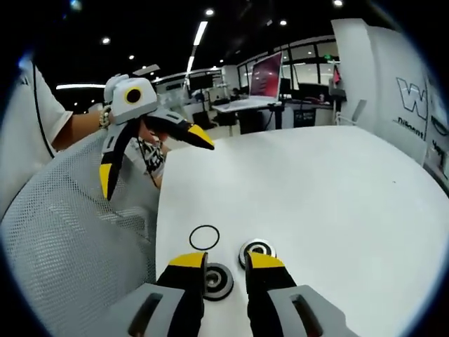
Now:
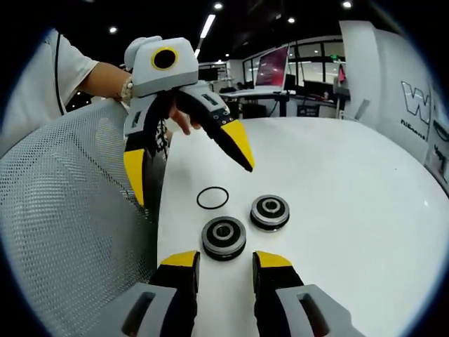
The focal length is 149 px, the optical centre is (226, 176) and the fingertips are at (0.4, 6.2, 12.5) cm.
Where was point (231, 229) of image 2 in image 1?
[219, 276]
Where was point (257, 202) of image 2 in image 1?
[245, 246]
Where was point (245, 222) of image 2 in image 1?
[233, 264]
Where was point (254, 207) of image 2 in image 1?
[241, 251]
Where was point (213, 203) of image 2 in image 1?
[205, 244]
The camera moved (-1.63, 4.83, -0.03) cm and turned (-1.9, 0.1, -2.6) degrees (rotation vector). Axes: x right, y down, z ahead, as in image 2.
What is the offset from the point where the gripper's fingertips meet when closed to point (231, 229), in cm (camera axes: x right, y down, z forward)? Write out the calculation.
Match in image 1: (219, 276)
Lens distortion: too large to triangulate
Depth ~ 13.2 cm
Right of the camera = (x - centre x) * depth / focal length = (231 - 226) * 13.2 / 149 = 0.4 cm
Down from the camera = (y - centre y) * depth / focal length = (229 - 176) * 13.2 / 149 = 4.7 cm
From the fingertips = (right, down, depth) - fingertips = (0.4, 4.7, 13.2) - (0.4, 6.2, 12.5) = (0.0, -1.5, 0.7) cm
If I closed now, would that point be between the fingertips? maybe
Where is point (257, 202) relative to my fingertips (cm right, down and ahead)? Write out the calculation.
Match in image 1: (245, 246)
Lens distortion: too large to triangulate
Depth ~ 15.9 cm
Right of the camera = (x - centre x) * depth / focal length = (257 - 226) * 15.9 / 149 = 3.3 cm
Down from the camera = (y - centre y) * depth / focal length = (202 - 176) * 15.9 / 149 = 2.8 cm
From the fingertips = (right, down, depth) - fingertips = (3.3, 2.8, 15.9) - (0.4, 6.2, 12.5) = (2.9, -3.4, 3.4) cm
If I closed now, would that point be between the fingertips? no
